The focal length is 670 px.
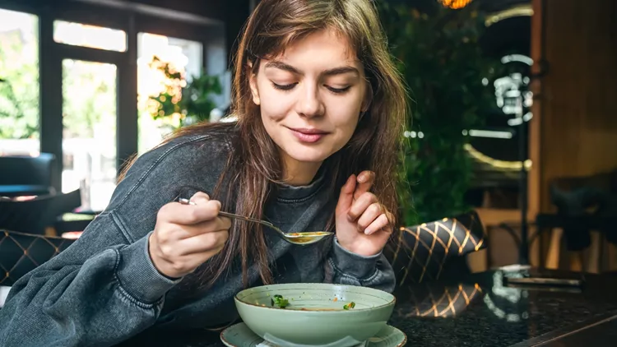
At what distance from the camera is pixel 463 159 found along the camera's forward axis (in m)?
3.16

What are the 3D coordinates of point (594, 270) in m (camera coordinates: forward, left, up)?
(4.30, -1.84, -0.62)

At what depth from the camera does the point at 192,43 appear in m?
7.51

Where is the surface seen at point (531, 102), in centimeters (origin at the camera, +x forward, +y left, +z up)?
(465, -156, 50)

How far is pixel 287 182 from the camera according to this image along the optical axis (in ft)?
3.81

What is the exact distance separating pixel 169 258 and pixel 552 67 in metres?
4.32

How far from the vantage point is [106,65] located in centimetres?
670

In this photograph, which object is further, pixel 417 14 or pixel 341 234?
pixel 417 14

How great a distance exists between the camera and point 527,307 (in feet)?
3.80

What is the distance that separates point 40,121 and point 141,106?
1.13 metres

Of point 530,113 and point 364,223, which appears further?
point 530,113

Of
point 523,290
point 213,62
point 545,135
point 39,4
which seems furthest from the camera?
point 213,62

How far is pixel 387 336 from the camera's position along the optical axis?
0.87 metres

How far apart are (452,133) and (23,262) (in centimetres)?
226

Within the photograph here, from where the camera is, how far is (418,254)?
5.00ft

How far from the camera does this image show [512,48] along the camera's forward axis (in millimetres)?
4887

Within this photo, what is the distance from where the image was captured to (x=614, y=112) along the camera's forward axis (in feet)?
15.2

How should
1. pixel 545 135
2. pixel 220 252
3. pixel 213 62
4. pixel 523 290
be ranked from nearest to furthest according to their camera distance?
pixel 220 252 → pixel 523 290 → pixel 545 135 → pixel 213 62

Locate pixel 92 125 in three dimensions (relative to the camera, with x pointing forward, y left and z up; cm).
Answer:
(671, 217, 48)

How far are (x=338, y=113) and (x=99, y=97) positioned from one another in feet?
20.1

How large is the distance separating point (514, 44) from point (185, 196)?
4.32 m

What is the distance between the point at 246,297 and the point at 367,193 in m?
0.31
